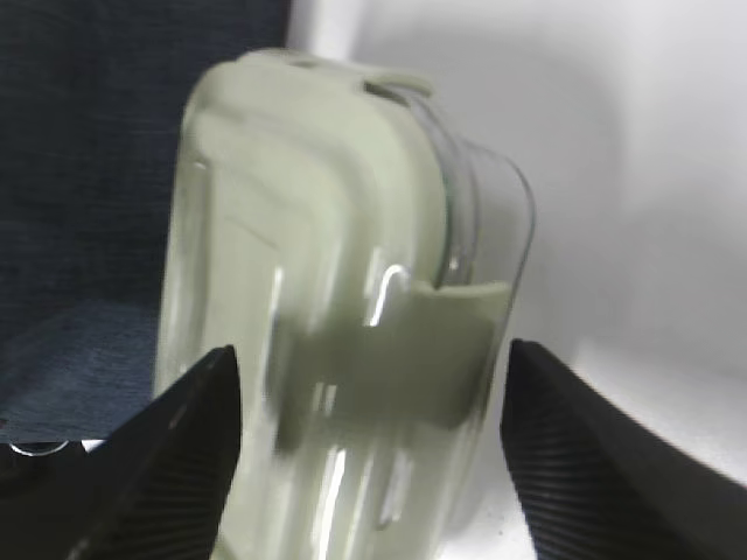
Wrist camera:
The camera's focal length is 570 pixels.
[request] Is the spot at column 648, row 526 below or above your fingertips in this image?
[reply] below
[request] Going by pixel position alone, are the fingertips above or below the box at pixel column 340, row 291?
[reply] below
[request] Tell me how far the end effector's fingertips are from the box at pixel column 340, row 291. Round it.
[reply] approx. 3cm
